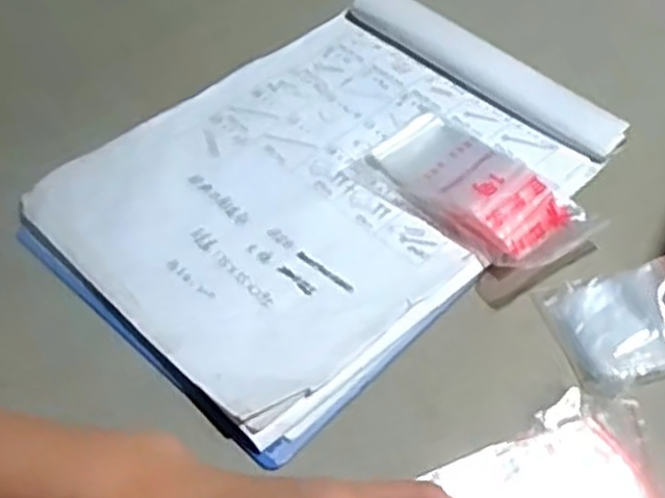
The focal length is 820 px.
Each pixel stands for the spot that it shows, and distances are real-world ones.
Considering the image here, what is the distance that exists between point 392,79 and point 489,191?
128 mm

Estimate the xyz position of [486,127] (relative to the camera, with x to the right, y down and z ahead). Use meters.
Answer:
(0.097, -0.077, 0.519)

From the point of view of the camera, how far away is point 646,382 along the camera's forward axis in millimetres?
420

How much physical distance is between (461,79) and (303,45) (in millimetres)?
111

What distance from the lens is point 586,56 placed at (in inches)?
23.26

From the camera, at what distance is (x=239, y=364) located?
408mm

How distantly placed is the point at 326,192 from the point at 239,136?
7.1cm

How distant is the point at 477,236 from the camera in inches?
17.88

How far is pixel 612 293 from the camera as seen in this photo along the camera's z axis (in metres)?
0.44

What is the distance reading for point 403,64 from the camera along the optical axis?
1.823ft

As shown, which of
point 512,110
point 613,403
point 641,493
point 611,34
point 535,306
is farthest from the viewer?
point 611,34

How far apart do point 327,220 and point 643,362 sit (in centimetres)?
18.7

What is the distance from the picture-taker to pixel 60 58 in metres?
0.57

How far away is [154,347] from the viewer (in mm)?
415

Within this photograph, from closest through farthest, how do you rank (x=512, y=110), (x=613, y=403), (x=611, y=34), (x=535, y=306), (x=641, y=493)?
(x=641, y=493) < (x=613, y=403) < (x=535, y=306) < (x=512, y=110) < (x=611, y=34)

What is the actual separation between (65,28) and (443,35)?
268mm

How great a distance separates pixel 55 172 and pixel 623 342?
0.33 meters

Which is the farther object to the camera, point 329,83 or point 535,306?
point 329,83

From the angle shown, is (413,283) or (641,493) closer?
(641,493)

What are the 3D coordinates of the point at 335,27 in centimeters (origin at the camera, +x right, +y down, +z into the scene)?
(0.2, -15.5, 57.9)

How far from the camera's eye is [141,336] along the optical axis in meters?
0.42

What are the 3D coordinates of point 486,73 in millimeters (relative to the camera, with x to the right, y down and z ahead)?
(102, -116, 546)
